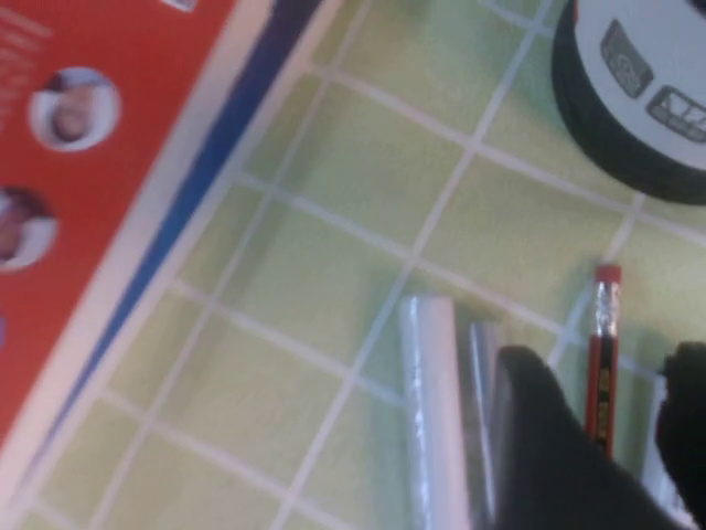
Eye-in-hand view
The distance between the lens and the red pencil located at (601, 359) is 7.4 inches.
The camera depth at pixel (242, 336) is 8.0 inches.
Along the camera's viewing axis, pixel (248, 328) is 8.0 inches out.
Relative to the camera, pixel (317, 361) sits at a depth of 7.8 inches.
The distance of the red pencil located at (601, 359) from pixel (40, 49) is about 7.1 inches.
Pixel (557, 363) lies at roughly 7.5 inches from the camera.
Taking depth into account, pixel (242, 336) and pixel (557, 363) are 3.6 inches apart.
